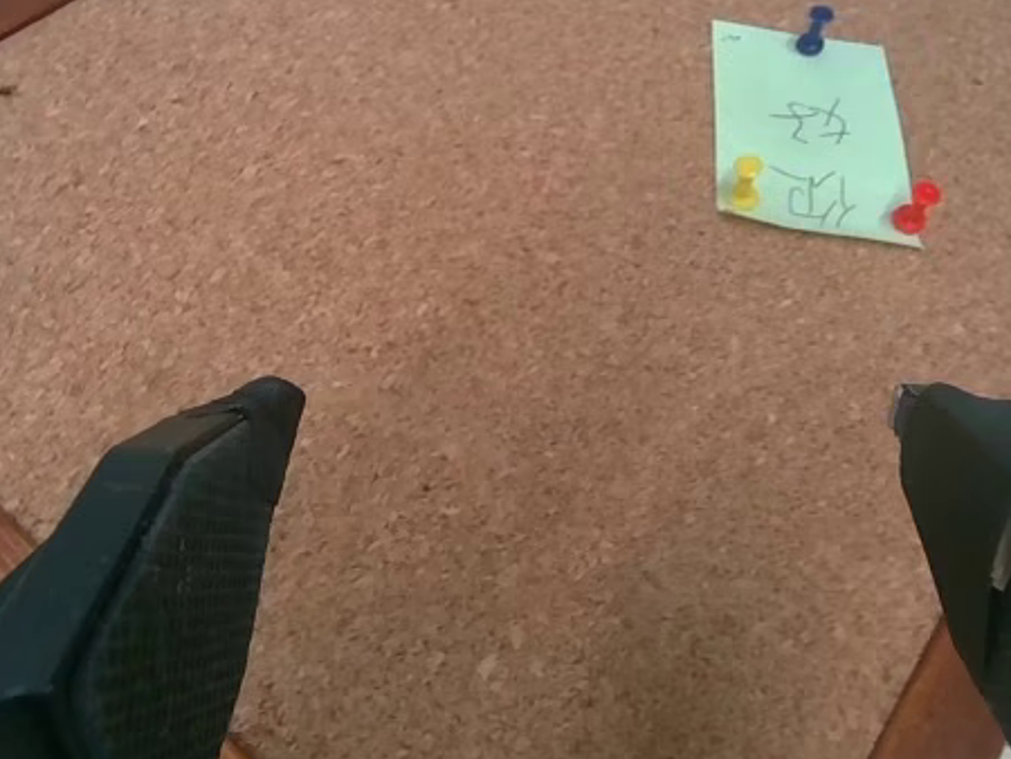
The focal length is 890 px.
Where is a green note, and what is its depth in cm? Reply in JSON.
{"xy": [818, 124], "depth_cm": 23.3}
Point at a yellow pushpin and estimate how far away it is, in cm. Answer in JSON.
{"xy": [749, 167], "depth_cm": 20.7}
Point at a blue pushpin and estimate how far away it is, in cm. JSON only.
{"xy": [809, 43], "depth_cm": 24.6}
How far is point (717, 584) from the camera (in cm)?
16.7
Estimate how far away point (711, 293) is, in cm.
20.2
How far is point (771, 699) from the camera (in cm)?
15.7
